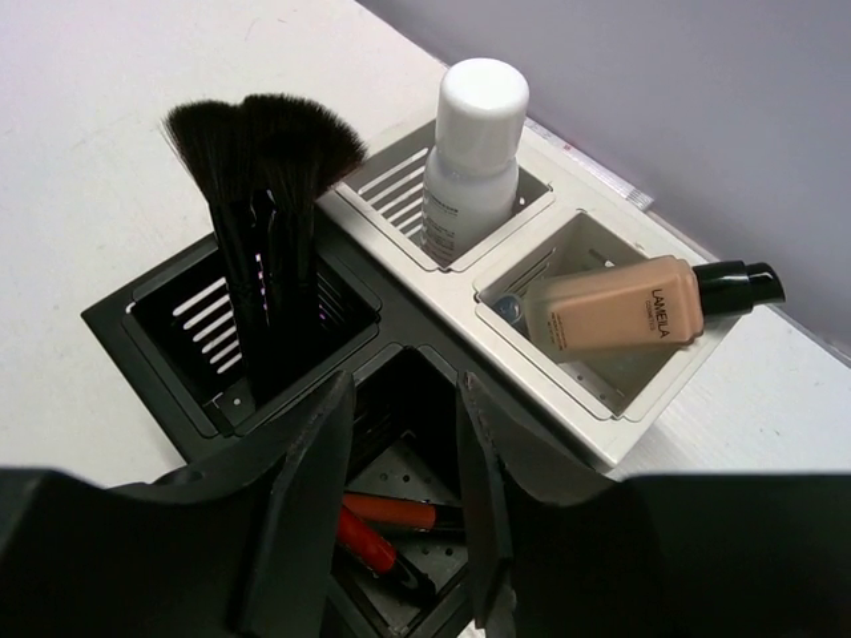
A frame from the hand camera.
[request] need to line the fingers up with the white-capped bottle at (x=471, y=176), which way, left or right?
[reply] right
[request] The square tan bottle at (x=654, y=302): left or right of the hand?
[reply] right
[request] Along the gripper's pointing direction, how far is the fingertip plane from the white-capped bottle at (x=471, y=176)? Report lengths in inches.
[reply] roughly 4.3 in
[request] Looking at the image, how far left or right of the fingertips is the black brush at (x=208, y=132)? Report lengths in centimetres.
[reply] left: 7.9 cm
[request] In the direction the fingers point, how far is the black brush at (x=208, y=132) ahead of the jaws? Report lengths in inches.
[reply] roughly 4.1 in
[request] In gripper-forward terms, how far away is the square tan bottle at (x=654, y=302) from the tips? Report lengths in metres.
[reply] roughly 0.057 m
